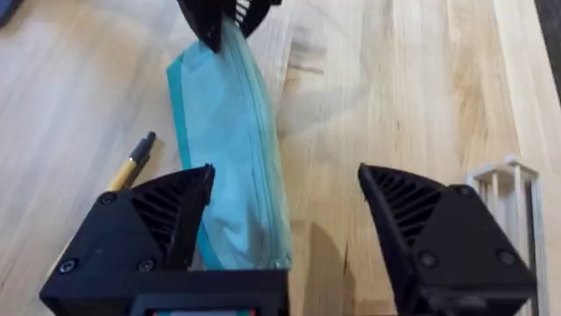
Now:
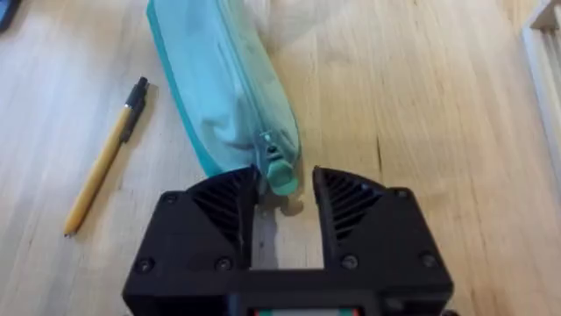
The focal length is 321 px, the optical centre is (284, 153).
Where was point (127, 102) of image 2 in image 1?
[132, 155]
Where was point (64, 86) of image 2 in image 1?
[64, 114]
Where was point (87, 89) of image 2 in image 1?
[89, 125]
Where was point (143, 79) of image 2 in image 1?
[152, 134]
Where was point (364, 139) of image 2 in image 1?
[338, 243]
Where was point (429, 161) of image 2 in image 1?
[382, 275]
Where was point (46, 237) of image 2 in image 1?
[20, 282]
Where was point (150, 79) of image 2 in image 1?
[158, 134]
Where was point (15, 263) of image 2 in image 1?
out of view
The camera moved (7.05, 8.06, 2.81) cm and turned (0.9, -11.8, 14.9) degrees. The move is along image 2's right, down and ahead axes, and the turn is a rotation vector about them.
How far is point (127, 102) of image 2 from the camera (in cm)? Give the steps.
Match in image 1: (132, 155)
Lens distortion: small
With the camera's turn undone = (132, 155) rotated by (-0.9, 11.8, -14.9) degrees = (212, 188)
Disparity in y = 188 − 102 = 86 px
Pixels from centre = 188 − 153 = 35 px
Depth = (focal length × move down − pixels from centre × move ahead) / disparity = (321 × 8.06 − 35 × 2.81) / 86 = (2587.26 − 98.35) / 86 = 2488.91 / 86 = 28.9 cm
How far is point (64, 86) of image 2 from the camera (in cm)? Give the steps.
Match in image 1: (64, 114)
Lens distortion: small
With the camera's turn undone = (64, 114) rotated by (-0.9, 11.8, -14.9) degrees = (148, 167)
Disparity in x = 148 − 64 = 84 px
Pixels from centre = 148 − 284 = -136 px
Depth = (focal length × move right − pixels from centre × move ahead) / disparity = (321 × 7.05 − (-136) × 2.81) / 84 = (2263.05 − (-382.16)) / 84 = 2645.21 / 84 = 31.5 cm
